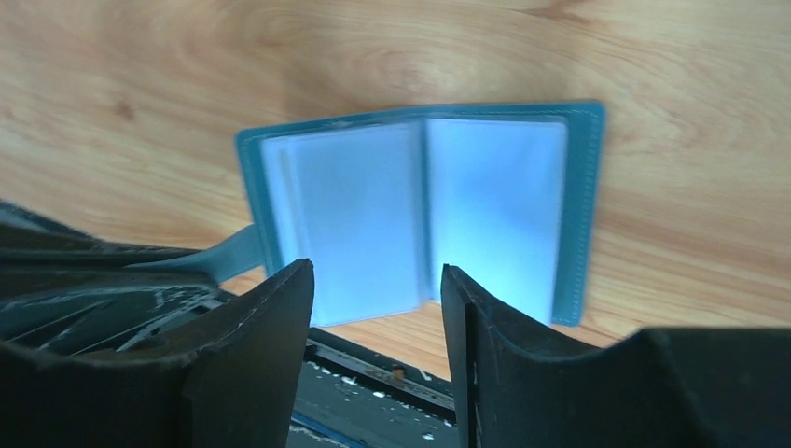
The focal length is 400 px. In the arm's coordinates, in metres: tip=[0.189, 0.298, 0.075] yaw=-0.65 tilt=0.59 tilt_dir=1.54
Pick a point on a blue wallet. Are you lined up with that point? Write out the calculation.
Blue wallet: at (494, 206)
Going straight down, the gripper lands at: (417, 222)
Gap right in the image ≈ 0.034 m
Gap up in the image ≈ 0.010 m
Image right, in the arm's axes = (cos(yaw), sin(yaw)) = (cos(-0.65), sin(-0.65)) = (0.796, -0.605)
Image up, in the arm's axes = (-sin(yaw), cos(yaw)) = (0.605, 0.796)
Move = gap right × image right + gap up × image up = 0.034 × (0.796, -0.605) + 0.010 × (0.605, 0.796) = (0.033, -0.013) m
Target = tip + move = (0.189, 0.298) + (0.033, -0.013) = (0.222, 0.285) m
Length of the move = √(0.033² + (-0.013)²) = 0.035 m
Lined up (within 0.02 m)? 0.035 ≥ 0.02, so no
